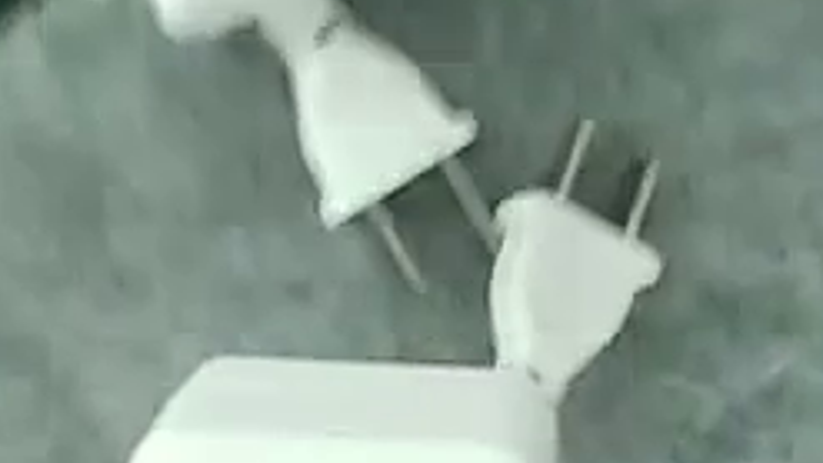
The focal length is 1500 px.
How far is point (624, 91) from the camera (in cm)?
22.5
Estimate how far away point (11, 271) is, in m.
0.221
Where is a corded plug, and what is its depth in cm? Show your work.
Pixel: (578, 264)
Endpoints: (501, 208), (630, 302)
Span in the image = sqrt((630 - 501)^2 + (302 - 208)^2) = 160 px
True span ≈ 2.3 cm
Distance = focal length * true span / span in the image = 1500 * 2.3 / 160 = 21.6 cm
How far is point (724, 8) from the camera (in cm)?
22.5
